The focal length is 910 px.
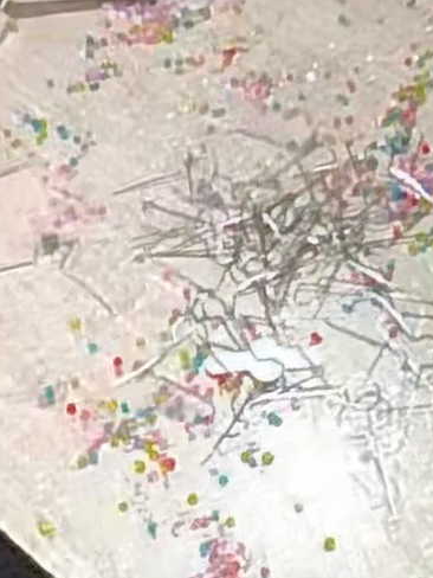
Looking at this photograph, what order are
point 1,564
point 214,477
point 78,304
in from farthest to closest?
point 1,564 → point 78,304 → point 214,477

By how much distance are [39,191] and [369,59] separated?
115 millimetres

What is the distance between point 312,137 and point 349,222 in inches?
1.30

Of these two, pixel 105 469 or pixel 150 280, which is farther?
pixel 150 280

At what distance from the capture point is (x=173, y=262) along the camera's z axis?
0.257 meters

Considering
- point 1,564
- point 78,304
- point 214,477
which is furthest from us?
point 1,564

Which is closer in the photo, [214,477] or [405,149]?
[214,477]

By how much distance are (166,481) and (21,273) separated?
0.073m

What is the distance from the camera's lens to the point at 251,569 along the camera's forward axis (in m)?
0.217

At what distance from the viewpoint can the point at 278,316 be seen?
24.8cm

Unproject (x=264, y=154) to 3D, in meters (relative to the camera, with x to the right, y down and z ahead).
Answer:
(0.015, -0.041, 0.276)

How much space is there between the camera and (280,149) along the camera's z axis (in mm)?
277

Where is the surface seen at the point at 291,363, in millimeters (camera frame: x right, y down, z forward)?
(20, 19, 241)

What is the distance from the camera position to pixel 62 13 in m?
0.306

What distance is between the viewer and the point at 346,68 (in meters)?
0.292

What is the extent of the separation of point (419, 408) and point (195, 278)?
0.070 metres

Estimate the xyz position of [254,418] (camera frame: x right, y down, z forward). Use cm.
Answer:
(1.0, 3.3, 23.4)

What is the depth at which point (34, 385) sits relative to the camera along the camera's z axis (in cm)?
24.1

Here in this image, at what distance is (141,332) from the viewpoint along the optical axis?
9.71 inches

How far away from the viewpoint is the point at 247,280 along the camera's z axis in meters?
0.254

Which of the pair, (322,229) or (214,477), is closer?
(214,477)

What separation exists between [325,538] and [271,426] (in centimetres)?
3.0
